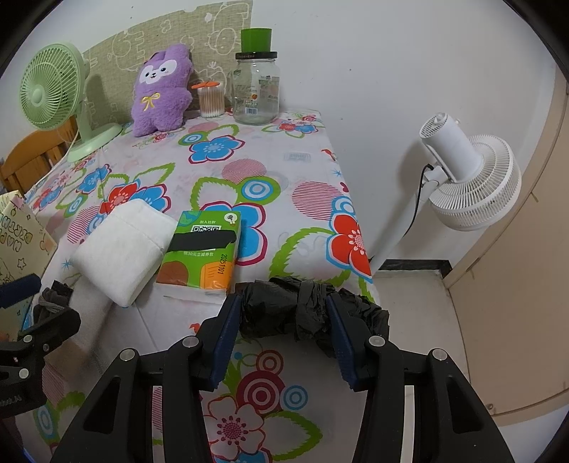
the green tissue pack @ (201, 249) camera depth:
14.6 centimetres
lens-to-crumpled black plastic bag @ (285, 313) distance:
11.2 centimetres
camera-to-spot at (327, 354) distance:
12.7 centimetres
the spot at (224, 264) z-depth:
14.0 centimetres
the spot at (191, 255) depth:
14.3 centimetres
